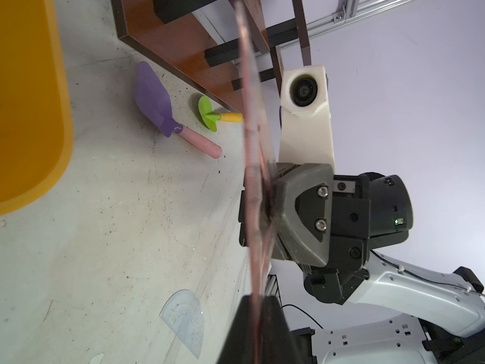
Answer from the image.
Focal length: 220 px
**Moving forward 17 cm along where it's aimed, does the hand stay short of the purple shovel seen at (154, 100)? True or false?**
true

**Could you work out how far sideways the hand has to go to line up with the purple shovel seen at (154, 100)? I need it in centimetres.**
left by 14.9 cm

